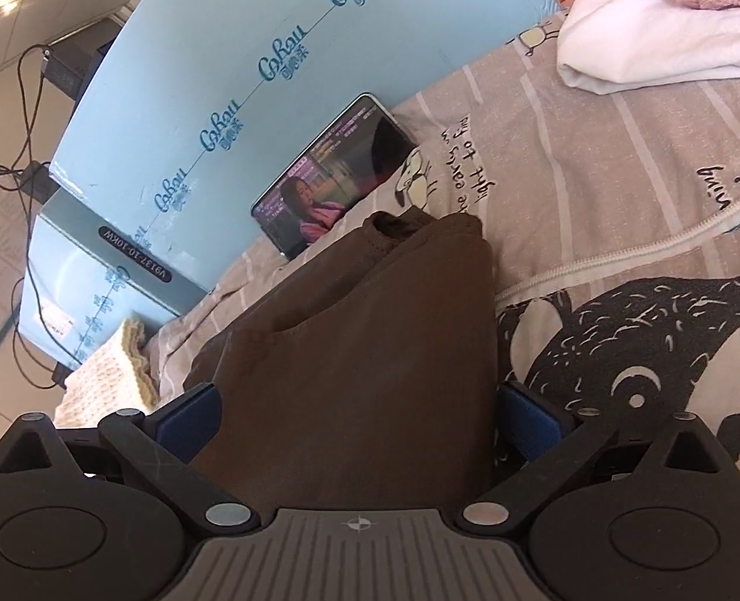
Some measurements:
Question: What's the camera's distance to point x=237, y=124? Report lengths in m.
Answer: Approx. 0.353m

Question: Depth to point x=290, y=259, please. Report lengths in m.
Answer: Approx. 0.403m

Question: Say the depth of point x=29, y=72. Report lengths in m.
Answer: Approx. 2.210m

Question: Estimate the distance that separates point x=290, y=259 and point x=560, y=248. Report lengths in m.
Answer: Approx. 0.281m

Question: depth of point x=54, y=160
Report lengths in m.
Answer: Approx. 0.359m

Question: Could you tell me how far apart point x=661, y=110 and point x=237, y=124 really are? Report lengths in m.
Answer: Approx. 0.329m

